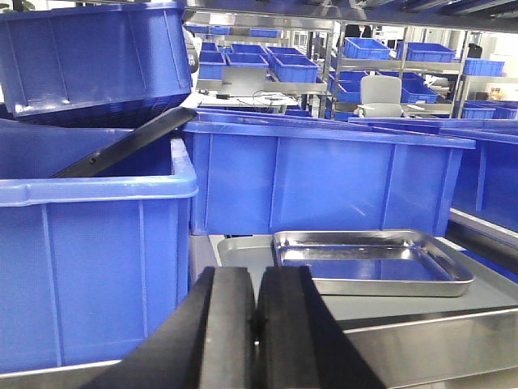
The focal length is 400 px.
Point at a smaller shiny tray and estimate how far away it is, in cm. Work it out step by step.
Position in the image: (372, 263)
Edges: (273, 263), (460, 263)
Apparent size = 460 - 273 = 187 px
Physical size ≈ 24.8 cm
Depth = focal length · physical size / apparent size = 400 · 24.8 / 187 = 53.0 cm
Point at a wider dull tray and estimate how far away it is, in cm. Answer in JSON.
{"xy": [243, 253], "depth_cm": 57.1}
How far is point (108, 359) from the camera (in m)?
0.344
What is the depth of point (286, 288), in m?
0.102
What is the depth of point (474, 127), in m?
0.904
